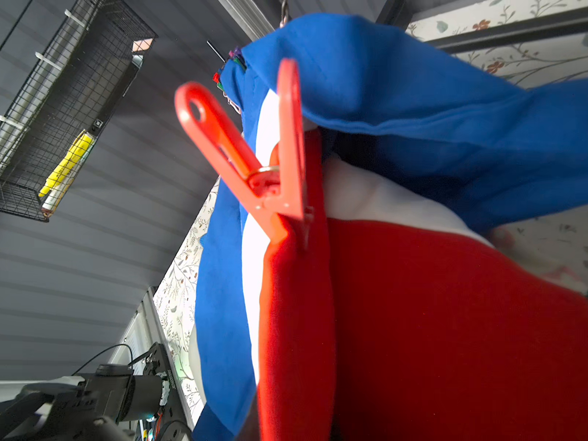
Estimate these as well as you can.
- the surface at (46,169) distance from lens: 20 inches.
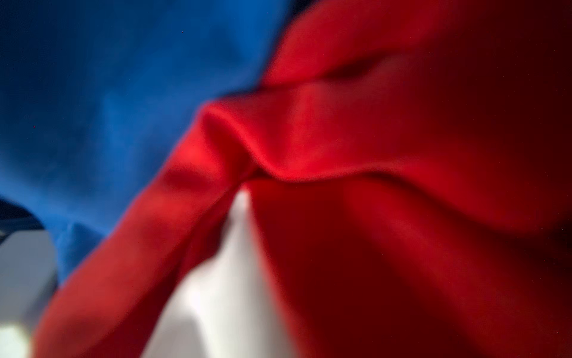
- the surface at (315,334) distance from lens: 3 inches.
